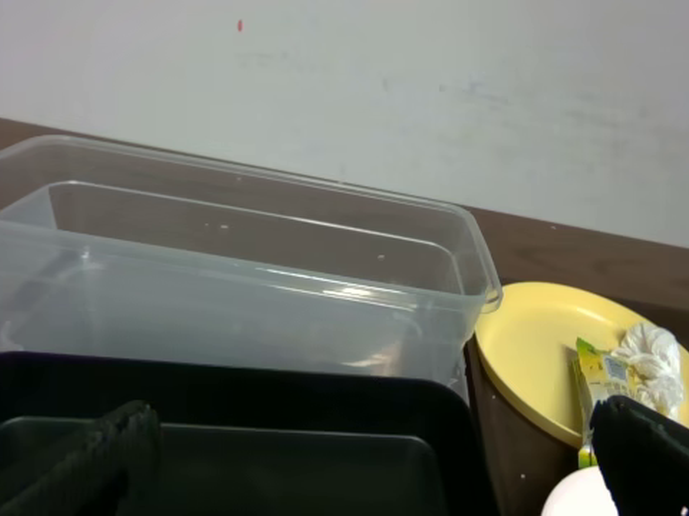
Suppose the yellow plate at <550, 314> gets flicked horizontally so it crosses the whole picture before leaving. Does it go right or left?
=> left
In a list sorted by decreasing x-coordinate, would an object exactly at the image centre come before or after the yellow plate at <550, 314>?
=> after
